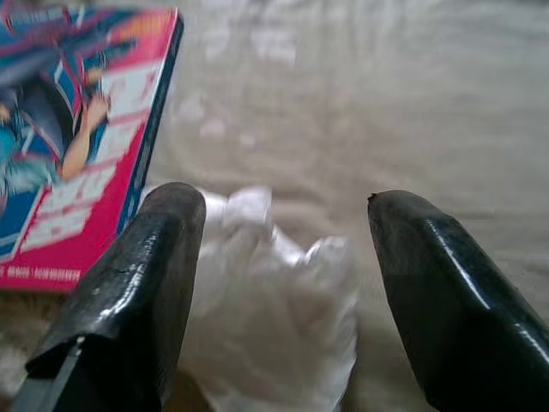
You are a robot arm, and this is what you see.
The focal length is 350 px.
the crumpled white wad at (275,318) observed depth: 6 inches
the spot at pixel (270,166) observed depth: 8 inches
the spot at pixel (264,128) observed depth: 8 inches
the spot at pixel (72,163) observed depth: 8 inches
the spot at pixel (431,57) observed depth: 9 inches
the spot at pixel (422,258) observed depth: 3 inches
